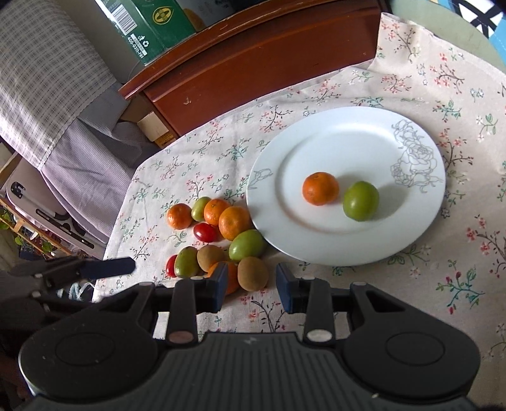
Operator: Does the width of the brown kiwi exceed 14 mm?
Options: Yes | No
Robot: Yes
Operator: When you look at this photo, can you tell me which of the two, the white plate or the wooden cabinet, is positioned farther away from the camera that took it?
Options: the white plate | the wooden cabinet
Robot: the wooden cabinet
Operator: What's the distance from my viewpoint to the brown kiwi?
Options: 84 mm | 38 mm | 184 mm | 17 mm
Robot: 184 mm
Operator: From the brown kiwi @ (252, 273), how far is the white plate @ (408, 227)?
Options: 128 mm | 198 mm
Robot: 128 mm
